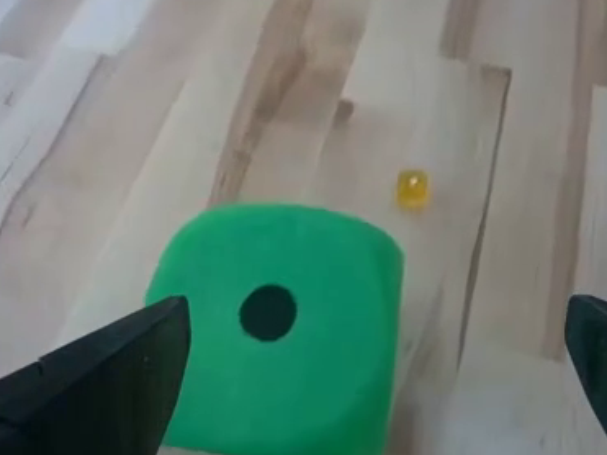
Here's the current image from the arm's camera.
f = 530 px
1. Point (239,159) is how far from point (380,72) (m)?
My estimate is 0.093 meters.
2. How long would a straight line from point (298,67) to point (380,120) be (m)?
Straight line: 0.058 meters.
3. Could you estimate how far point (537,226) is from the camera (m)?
Around 0.246 meters.
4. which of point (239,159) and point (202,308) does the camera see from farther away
Point (239,159) is the farther one.
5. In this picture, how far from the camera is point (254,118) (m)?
It's about 0.287 meters away.
